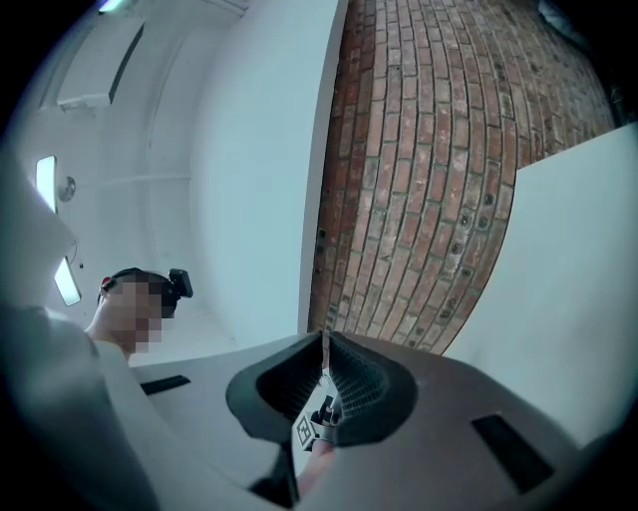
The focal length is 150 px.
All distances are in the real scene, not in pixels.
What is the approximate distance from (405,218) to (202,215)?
1444 mm

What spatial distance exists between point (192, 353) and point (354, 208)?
78.46 inches

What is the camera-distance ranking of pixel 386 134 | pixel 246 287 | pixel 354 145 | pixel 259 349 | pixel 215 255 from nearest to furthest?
pixel 259 349
pixel 386 134
pixel 354 145
pixel 246 287
pixel 215 255

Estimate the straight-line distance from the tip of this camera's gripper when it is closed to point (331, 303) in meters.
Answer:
0.65

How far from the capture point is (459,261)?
38.9 centimetres

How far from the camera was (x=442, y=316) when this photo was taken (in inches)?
17.69

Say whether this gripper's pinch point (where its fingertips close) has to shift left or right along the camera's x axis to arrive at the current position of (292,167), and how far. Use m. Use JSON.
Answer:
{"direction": "left", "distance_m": 0.090}

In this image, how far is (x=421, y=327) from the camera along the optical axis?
0.50 m

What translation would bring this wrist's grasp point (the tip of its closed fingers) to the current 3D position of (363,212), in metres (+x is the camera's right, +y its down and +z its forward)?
(0.169, -0.211, 0.431)

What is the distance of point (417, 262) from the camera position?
0.47 m

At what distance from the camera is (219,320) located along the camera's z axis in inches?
59.85

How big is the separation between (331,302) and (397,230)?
456 millimetres

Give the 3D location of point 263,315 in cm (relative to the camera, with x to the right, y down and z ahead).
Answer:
(-34.5, 37.7, 85.7)

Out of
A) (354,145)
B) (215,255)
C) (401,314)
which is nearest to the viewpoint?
(354,145)

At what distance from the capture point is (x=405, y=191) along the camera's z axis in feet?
1.44

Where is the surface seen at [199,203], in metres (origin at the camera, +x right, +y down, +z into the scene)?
(-1.054, -0.451, 1.082)

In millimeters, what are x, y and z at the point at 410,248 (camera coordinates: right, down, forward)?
(311, -22, 475)

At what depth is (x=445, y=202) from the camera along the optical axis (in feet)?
1.24

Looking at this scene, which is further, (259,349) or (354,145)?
(354,145)

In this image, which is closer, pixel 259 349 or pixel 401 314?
pixel 259 349

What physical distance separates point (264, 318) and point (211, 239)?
29.89 inches

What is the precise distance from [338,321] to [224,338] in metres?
1.45

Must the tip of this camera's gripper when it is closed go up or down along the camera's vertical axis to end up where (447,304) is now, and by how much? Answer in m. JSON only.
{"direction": "down", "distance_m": 0.128}

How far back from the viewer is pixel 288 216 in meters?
0.56

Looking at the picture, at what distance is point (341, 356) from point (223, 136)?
3.868 ft

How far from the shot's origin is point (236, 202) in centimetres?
73.4

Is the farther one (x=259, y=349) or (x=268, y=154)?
(x=268, y=154)
